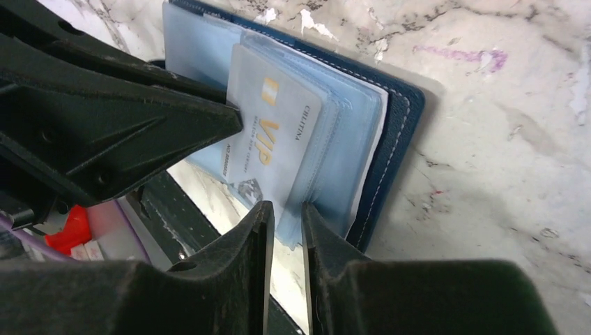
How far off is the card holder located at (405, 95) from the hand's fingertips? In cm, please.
7.7 centimeters
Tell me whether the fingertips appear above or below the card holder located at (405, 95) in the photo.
below
